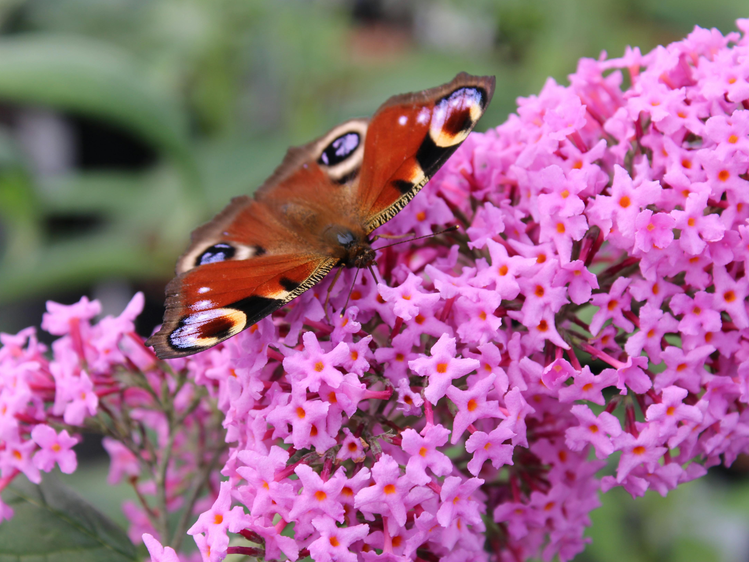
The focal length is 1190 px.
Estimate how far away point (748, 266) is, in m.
0.134
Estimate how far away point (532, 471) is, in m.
0.146
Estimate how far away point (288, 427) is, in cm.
13.2
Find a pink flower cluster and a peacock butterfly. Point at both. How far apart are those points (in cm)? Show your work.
Pink flower cluster: pixel (90, 402), depth: about 14.4 cm
Peacock butterfly: pixel (312, 214), depth: about 15.5 cm
Gap across the image: about 3.5 cm
Depth gap = 15.5 - 14.4 = 1.1 cm
Straight-line distance = sqrt(gap across the image^2 + depth gap^2) = sqrt(3.5^2 + 1.1^2) = 3.7 cm
